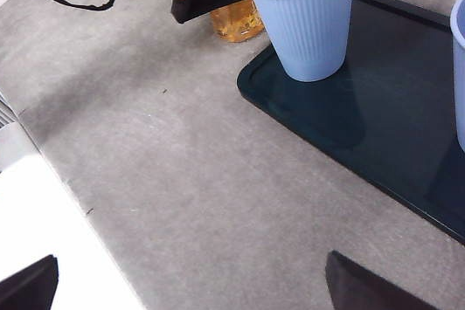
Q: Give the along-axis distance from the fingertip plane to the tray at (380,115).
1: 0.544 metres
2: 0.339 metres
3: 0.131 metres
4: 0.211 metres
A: 4
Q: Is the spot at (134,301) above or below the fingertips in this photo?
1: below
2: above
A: 1
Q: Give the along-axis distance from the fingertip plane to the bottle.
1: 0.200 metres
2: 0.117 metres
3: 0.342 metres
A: 3
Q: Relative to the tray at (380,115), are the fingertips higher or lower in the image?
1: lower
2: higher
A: 1
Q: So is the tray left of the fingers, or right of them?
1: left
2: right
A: 2
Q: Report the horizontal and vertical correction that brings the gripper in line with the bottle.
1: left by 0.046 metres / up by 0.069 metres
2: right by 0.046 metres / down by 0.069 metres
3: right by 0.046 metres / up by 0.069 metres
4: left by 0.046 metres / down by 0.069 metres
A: 3
